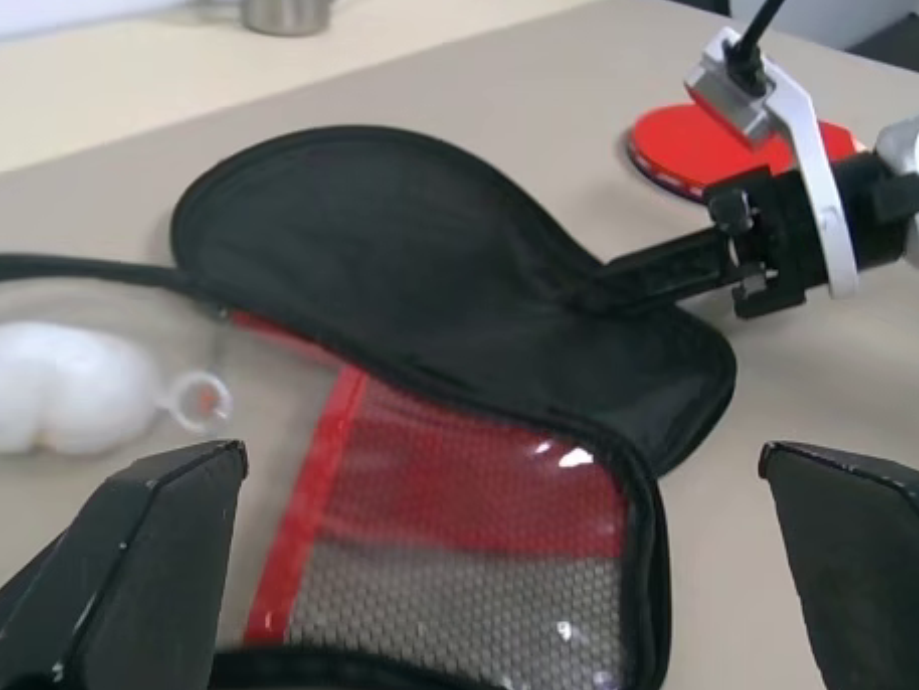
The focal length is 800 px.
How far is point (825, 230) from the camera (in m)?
0.302
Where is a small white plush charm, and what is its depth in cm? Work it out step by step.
Position in the image: (33, 385)
Edges: (89, 454), (93, 331)
Size in the image = √((93 - 89)² + (454 - 331)²) = 123 px
Physical size ≈ 4.3 cm
Distance from the camera = focal length × physical size / size in the image = 800 × 4.3 / 123 = 28.0 cm
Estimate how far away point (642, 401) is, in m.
0.315
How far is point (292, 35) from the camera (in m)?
0.640
